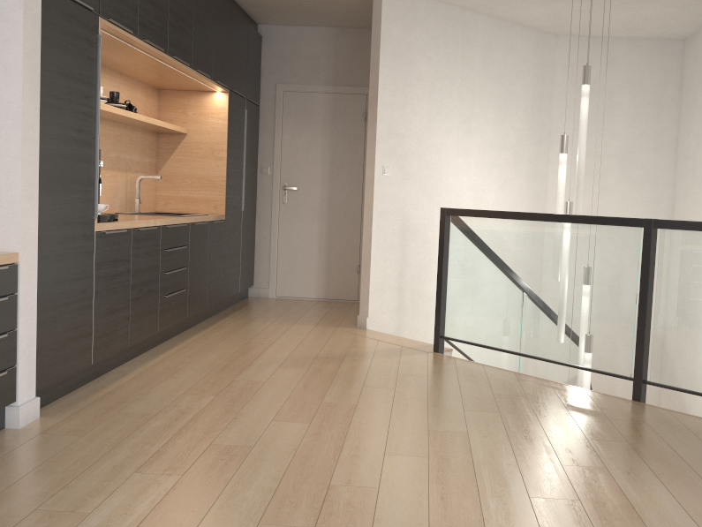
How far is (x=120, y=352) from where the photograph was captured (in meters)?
4.66

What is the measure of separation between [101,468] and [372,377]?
6.36ft

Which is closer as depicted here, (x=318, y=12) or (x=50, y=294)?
(x=50, y=294)

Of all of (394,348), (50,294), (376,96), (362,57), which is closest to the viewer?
(50,294)

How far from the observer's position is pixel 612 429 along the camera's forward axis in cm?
368

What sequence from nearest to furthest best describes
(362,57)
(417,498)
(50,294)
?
(417,498) < (50,294) < (362,57)

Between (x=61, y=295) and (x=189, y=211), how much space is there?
300cm

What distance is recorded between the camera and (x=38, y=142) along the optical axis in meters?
3.45

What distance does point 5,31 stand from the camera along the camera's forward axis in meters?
3.28

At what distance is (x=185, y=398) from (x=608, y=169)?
16.8 feet

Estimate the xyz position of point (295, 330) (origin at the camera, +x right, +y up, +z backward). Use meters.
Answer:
(-0.43, -0.52, -6.07)

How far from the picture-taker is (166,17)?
16.3 ft

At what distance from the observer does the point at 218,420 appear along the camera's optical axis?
11.9 feet

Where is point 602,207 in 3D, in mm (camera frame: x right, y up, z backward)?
(2465, 553, -7558)

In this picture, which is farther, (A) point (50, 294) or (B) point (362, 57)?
(B) point (362, 57)

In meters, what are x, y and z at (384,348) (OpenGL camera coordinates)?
(0.24, -0.59, -5.49)

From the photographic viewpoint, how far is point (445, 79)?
6560 millimetres

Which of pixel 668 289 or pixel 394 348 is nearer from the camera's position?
pixel 668 289

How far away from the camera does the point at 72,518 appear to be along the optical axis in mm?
2506

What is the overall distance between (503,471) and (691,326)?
1.59 metres

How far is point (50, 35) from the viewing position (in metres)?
3.52

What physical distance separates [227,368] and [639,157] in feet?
15.8

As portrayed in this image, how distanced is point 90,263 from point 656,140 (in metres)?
5.60
